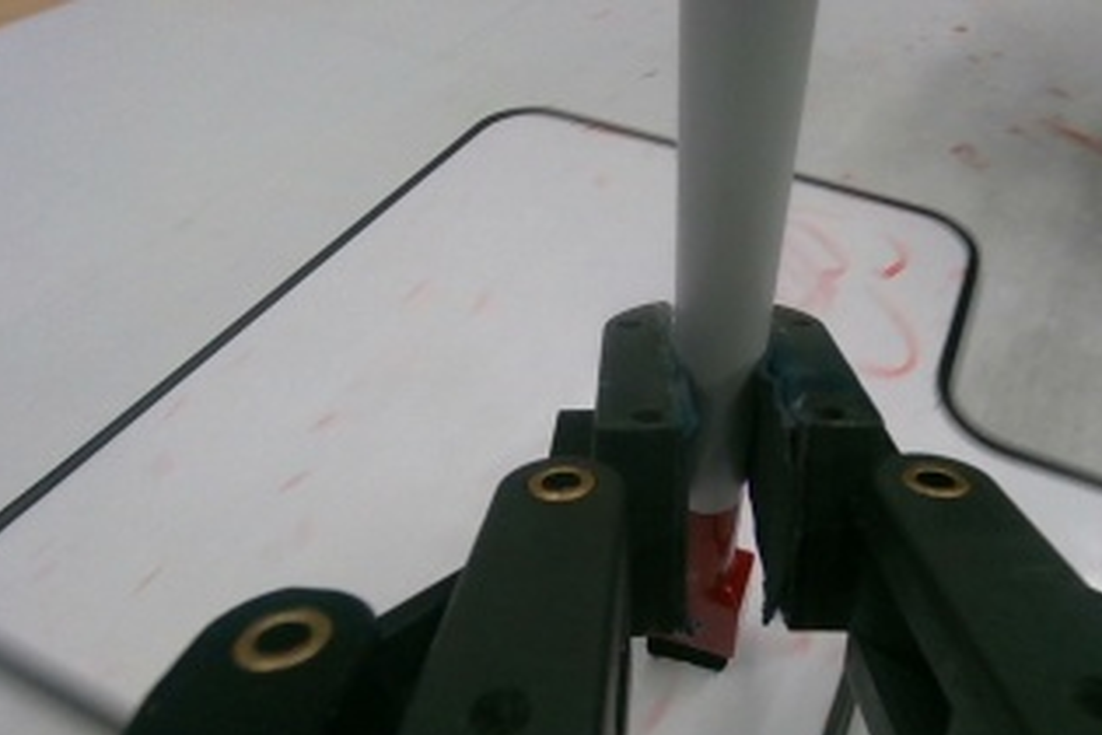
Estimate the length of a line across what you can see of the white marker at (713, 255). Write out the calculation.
True size ≈ 1.2 cm
Opposite edges: (675, 255), (780, 257)
Size in pixels = √((780 − 675)² + (257 − 255)²) = 105 px
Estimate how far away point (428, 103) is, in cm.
26.1
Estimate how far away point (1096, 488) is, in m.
0.16
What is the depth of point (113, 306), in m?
0.19
